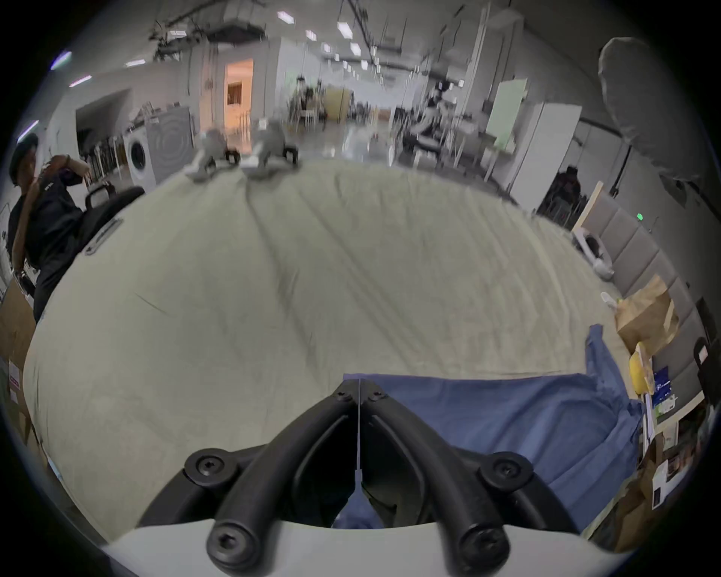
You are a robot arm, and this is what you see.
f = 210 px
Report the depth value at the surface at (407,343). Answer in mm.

230 mm or so.

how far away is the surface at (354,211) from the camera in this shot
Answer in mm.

Its depth is about 419 mm.

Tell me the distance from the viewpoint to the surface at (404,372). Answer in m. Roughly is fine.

0.21 m from the camera.

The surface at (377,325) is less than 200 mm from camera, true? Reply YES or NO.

NO

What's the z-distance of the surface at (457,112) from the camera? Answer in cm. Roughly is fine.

About 271 cm.

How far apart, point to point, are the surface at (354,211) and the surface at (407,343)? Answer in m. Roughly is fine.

About 0.30 m, straight-line.

